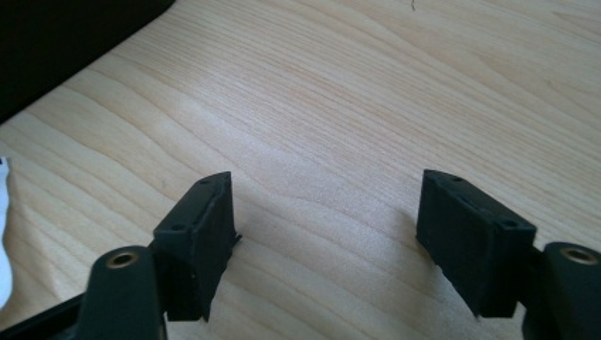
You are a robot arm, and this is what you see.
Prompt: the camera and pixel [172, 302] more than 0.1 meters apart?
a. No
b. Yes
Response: a

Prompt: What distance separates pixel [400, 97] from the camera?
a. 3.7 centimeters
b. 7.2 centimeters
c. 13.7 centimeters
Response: c

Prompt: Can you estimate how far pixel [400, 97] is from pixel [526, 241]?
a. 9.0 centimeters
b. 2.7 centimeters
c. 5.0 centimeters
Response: a

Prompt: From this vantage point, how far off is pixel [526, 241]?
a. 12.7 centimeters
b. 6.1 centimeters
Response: b

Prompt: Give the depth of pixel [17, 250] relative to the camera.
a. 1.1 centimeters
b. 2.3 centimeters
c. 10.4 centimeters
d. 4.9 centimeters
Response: c

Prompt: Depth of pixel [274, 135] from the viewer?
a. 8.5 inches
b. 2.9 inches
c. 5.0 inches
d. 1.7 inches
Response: c

